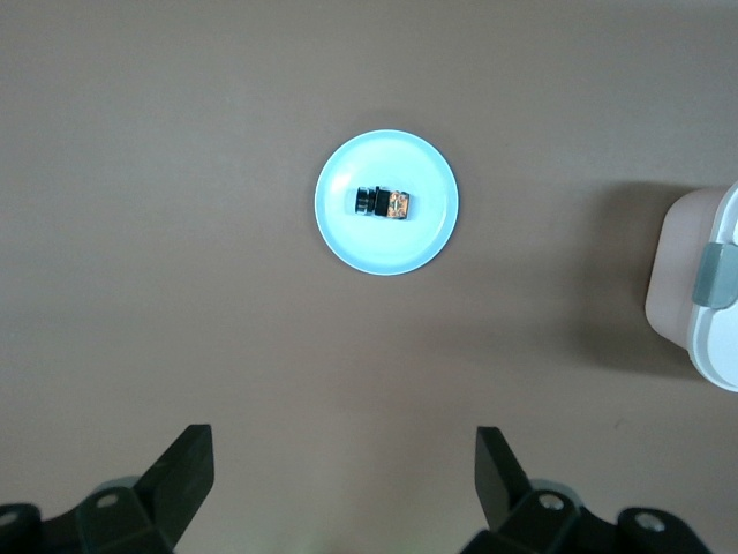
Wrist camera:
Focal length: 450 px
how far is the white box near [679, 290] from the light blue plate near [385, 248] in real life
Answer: 35.1 centimetres
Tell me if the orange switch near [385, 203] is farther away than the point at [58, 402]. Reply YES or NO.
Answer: NO
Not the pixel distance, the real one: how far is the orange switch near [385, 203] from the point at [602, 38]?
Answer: 33.9 centimetres
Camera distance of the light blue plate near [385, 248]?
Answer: 59.9 centimetres
